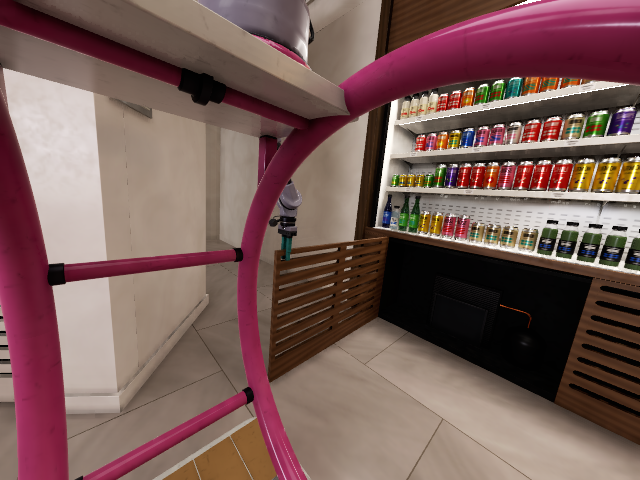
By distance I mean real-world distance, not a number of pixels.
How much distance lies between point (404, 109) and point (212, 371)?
6.601 ft

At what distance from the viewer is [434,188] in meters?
1.517

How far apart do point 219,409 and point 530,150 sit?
1787 mm

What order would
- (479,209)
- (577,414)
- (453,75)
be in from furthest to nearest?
(479,209) > (577,414) > (453,75)

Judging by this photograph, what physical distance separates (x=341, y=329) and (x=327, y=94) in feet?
4.436

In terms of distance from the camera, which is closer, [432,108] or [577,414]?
[577,414]

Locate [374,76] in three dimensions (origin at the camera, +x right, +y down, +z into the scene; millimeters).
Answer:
(62, -187, 262)

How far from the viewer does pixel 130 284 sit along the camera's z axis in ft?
2.938

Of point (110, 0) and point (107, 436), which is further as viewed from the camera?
point (107, 436)

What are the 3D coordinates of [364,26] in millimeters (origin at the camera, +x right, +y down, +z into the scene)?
(330, -1583, 1703)

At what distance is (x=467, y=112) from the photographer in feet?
4.466

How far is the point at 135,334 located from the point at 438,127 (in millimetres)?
2184

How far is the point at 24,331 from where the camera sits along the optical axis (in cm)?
32.2

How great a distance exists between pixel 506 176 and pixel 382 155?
2.457 feet

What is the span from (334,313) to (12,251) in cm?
120.9

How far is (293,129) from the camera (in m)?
0.377

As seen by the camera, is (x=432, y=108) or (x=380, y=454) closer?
(x=380, y=454)

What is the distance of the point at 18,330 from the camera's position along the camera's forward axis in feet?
1.047

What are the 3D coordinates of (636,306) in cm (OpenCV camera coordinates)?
(123.3, 25.9, 89.5)

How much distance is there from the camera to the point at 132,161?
86.2 cm

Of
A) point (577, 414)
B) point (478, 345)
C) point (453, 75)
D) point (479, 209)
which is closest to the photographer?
point (453, 75)

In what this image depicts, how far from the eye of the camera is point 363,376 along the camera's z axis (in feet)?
3.792

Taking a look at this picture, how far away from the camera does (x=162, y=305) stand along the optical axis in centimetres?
113.5
